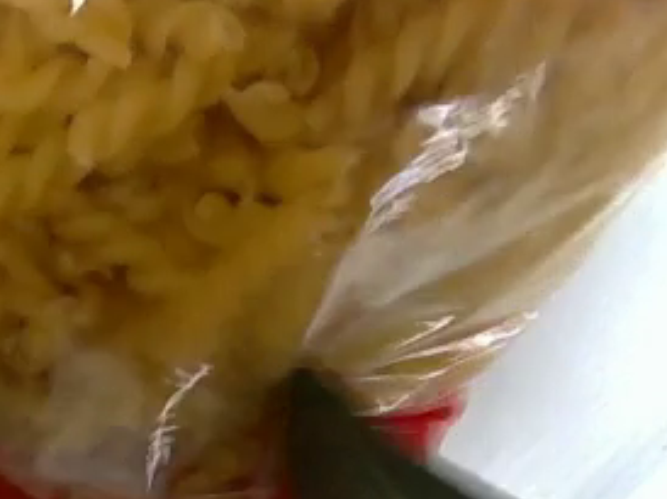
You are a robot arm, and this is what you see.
Q1. From the viewpoint of this shot, is point 388,327 under 200 millimetres away?
A: Yes B: No
A1. A: Yes

Q2. From the viewpoint of this shot, is point 660,361 under 100 millimetres away?
A: Yes B: No
A2. B: No

Q3. From the viewpoint of this shot, is point 23,388 under 74 millimetres away?
A: Yes B: No
A3. B: No

Q4. From the viewpoint of this shot, is point 509,412 under 300 millimetres away?
A: Yes B: No
A4. A: Yes

Q5. From the viewpoint of this shot, is point 366,25 under 50 millimetres away?
A: Yes B: No
A5. B: No

Q6. From the viewpoint of this shot, is point 626,93 under 300 millimetres away?
A: Yes B: No
A6. A: Yes

Q7. What's the distance to point 436,193 from the camera position?
A: 41 millimetres B: 69 millimetres C: 116 millimetres
A7. C: 116 millimetres

